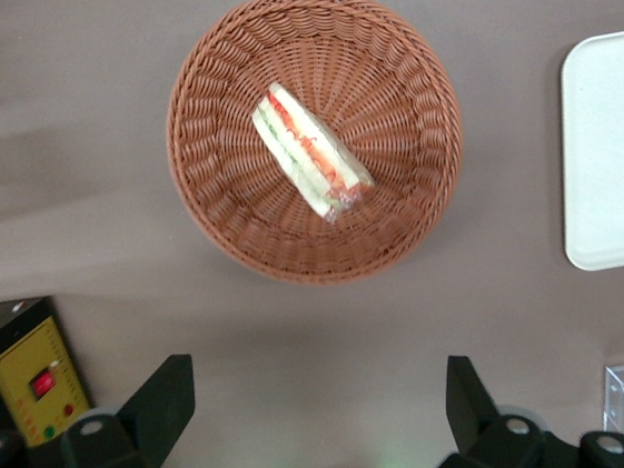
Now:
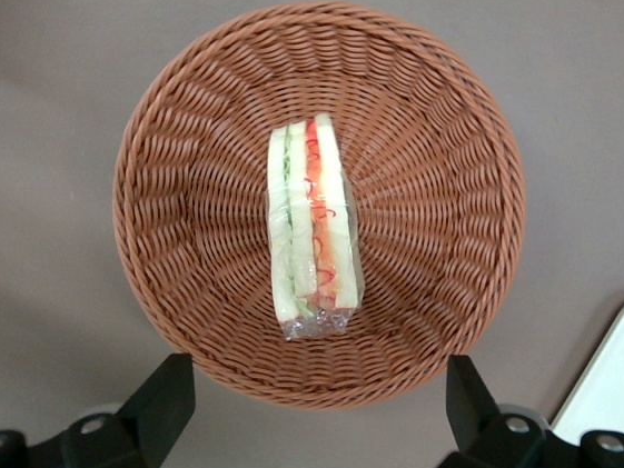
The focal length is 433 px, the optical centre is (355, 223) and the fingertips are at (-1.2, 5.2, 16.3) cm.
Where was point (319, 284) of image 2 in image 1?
[330, 182]
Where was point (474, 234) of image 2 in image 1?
[429, 125]
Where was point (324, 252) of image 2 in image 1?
[322, 164]
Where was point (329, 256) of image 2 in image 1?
[326, 163]
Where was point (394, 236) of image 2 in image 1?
[374, 146]
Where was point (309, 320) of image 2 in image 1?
[338, 206]
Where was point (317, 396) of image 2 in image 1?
[370, 265]
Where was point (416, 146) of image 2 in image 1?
[367, 76]
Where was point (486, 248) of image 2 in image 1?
[439, 134]
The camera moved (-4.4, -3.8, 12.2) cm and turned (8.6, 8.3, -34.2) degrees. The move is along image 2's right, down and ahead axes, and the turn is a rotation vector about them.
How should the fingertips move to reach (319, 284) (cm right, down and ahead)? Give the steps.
Match in image 1: (330, 182)
Lens distortion: small
With the camera's turn undone = (330, 182) rotated by (-8.6, -8.3, 34.2) degrees = (279, 218)
Parallax in y = 218 − 284 = -66 px
Pixels from centre = 218 − 223 = -5 px
Depth = (focal length × move down − pixels from centre × move ahead) / parallax = (433 × (-3.8) − (-5) × 12.2) / (-66) = (-1645.4 − (-61)) / (-66) = -1584.4 / (-66) = 24.0 cm
Right of the camera = (x − centre x) × depth / focal length = (319 − 355) × 24.0 / 433 = -2.0 cm
Down from the camera = (y − centre y) × depth / focal length = (284 − 223) × 24.0 / 433 = 3.4 cm
From the fingertips = (right, down, depth) − fingertips = (-2.0, 3.4, 24.0) − (-1.2, 5.2, 16.3) = (-0.8, -1.8, 7.7) cm
Between the fingers? no
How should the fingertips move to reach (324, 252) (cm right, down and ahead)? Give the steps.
Match in image 1: (322, 164)
Lens distortion: small
With the camera's turn undone = (322, 164) rotated by (-8.6, -8.3, 34.2) degrees = (283, 199)
Parallax in y = 199 − 252 = -53 px
Pixels from centre = 199 − 223 = -24 px
Depth = (focal length × move down − pixels from centre × move ahead) / parallax = (433 × (-3.8) − (-24) × 12.2) / (-53) = (-1645.4 − (-292.8)) / (-53) = -1352.6 / (-53) = 25.5 cm
Right of the camera = (x − centre x) × depth / focal length = (324 − 355) × 25.5 / 433 = -1.8 cm
Down from the camera = (y − centre y) × depth / focal length = (252 − 223) × 25.5 / 433 = 1.7 cm
From the fingertips = (right, down, depth) − fingertips = (-1.8, 1.7, 25.5) − (-1.2, 5.2, 16.3) = (-0.6, -3.5, 9.2) cm
Between the fingers? no
